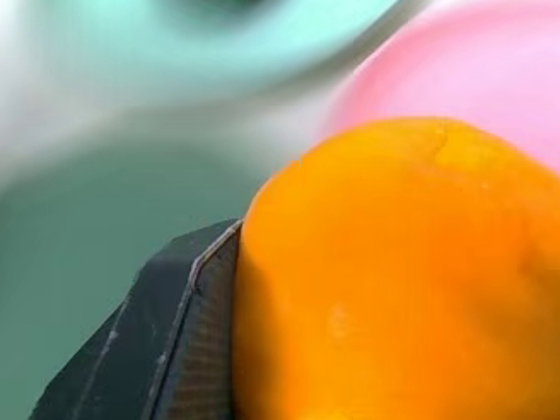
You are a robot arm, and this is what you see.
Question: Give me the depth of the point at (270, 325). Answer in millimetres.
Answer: ~82mm

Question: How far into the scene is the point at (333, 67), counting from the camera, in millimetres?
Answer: ~288mm

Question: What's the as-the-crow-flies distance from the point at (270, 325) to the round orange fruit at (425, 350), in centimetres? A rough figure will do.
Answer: ~2cm

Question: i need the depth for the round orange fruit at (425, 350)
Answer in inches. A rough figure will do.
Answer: ~3in

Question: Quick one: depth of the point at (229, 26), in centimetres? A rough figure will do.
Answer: ~33cm

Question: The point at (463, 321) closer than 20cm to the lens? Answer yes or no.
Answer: yes

